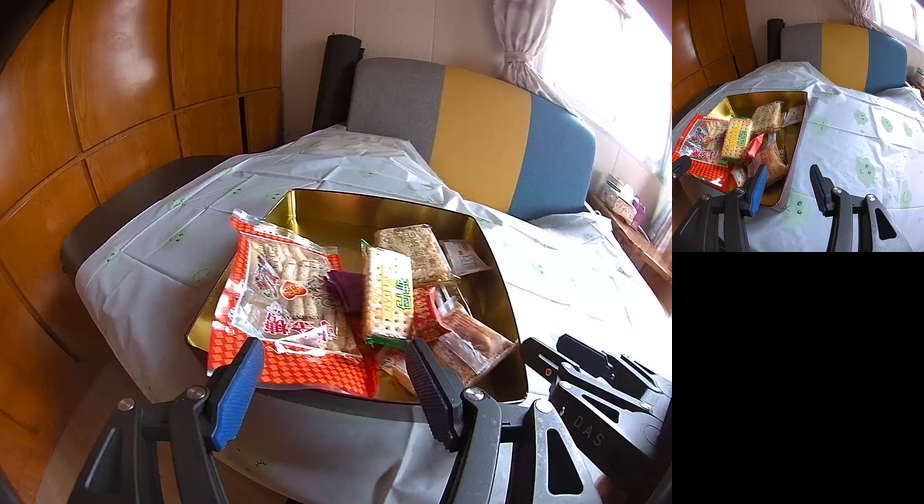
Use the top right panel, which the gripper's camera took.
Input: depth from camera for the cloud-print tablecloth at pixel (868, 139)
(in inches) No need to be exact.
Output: 10 inches.
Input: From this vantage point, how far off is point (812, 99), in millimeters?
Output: 366 millimeters.
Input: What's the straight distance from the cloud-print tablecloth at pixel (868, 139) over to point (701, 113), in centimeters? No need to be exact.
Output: 62 centimeters.
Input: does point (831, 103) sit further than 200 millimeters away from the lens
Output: Yep.
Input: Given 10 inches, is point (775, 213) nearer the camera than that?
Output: Yep.
